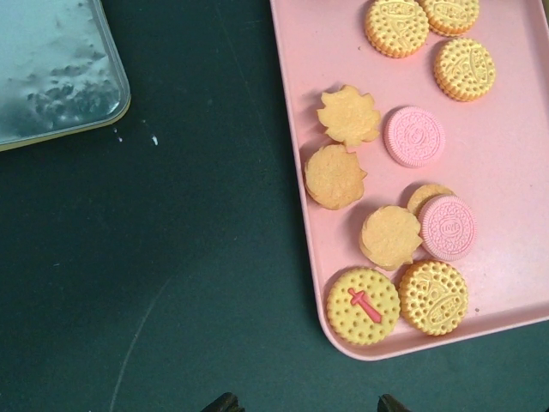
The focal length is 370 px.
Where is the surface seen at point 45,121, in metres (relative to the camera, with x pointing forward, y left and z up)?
(0.234, 0.136, 0.050)

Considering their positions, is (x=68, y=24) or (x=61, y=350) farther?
(x=68, y=24)

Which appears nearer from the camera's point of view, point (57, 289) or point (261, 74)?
point (57, 289)

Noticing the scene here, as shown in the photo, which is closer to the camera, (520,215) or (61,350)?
(61,350)

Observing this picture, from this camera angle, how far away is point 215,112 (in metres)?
0.250

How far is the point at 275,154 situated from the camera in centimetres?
25.0

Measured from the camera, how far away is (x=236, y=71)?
256 millimetres

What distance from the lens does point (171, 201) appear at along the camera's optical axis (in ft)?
0.784

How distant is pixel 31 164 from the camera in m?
0.234

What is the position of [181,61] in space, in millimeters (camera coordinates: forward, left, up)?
(253, 61, 95)

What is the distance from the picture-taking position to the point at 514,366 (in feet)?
0.804

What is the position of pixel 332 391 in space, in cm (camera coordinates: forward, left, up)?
(23.1, -3.7, -11.7)

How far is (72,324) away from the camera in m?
0.223

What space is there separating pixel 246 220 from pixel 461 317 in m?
0.153

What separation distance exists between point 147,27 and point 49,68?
0.065 metres

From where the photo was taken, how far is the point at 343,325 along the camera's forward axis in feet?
0.747

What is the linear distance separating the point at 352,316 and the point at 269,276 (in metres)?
0.058

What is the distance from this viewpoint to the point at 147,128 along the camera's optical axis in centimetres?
24.5

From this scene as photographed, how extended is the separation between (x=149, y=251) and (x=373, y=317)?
5.68 inches

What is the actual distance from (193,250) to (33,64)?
14.7 cm

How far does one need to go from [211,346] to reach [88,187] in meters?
0.121
